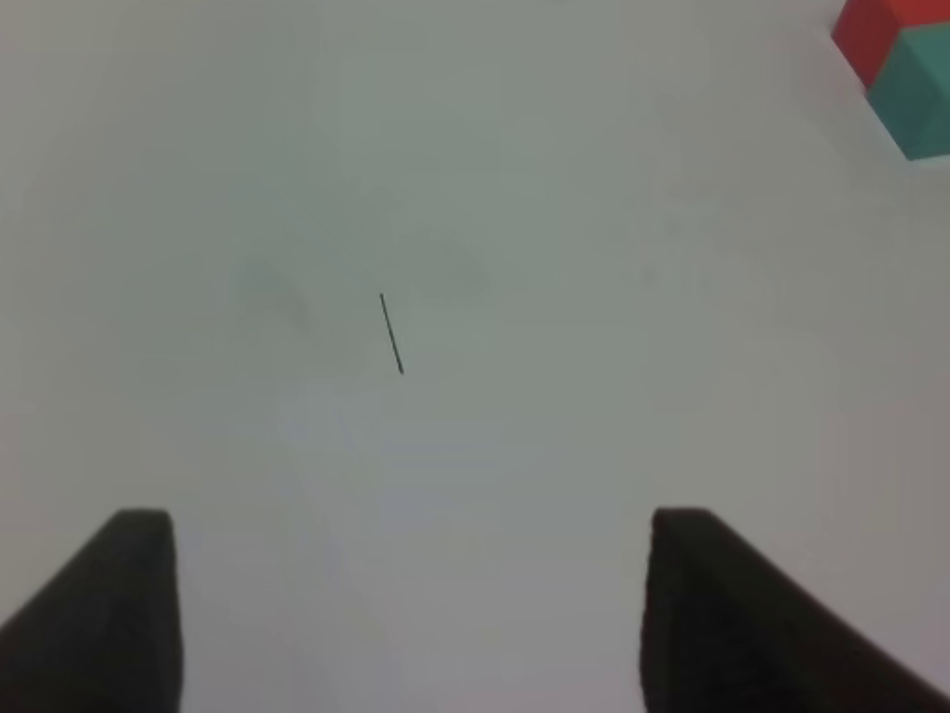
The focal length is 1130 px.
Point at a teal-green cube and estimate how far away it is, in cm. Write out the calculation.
Position in the image: (924, 96)
Edges: (923, 27), (923, 156)
Apparent size = 156 − 27 = 129 px
Actual size ≈ 5.3 cm
Depth = focal length × actual size / apparent size = 1130 × 5.3 / 129 = 46.4 cm
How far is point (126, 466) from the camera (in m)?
0.386
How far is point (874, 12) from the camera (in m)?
0.489
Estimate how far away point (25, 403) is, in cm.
40.0
